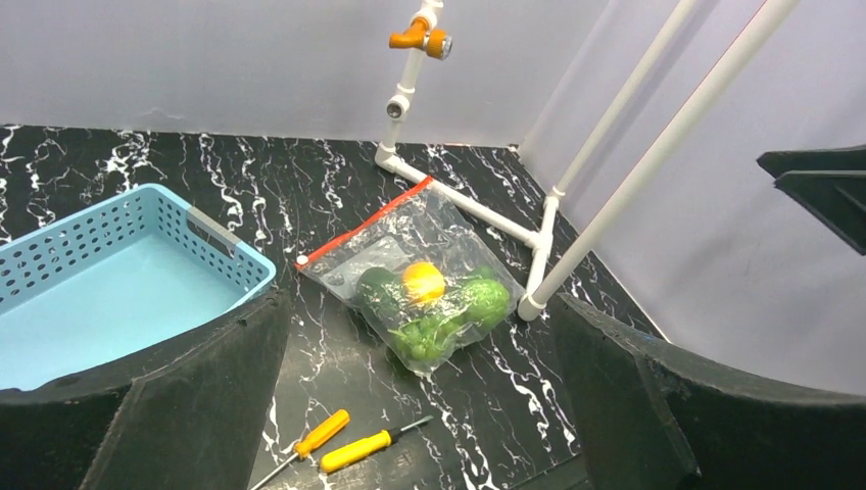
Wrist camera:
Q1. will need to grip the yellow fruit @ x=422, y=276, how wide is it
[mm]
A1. roughly 59mm

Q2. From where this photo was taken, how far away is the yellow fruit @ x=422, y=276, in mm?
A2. roughly 644mm

